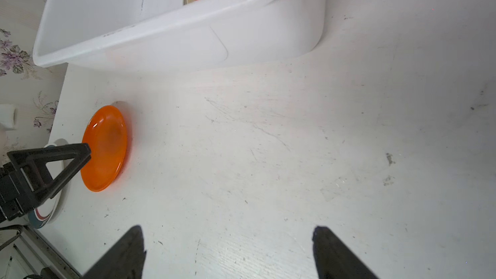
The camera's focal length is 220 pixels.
Which half of the frame is the better place to drop a tool that must not touch the orange plate at (105, 134), right or left? right
If the image were rotated by two quarter turns, would the orange plate at (105, 134) sit on the left or right? right
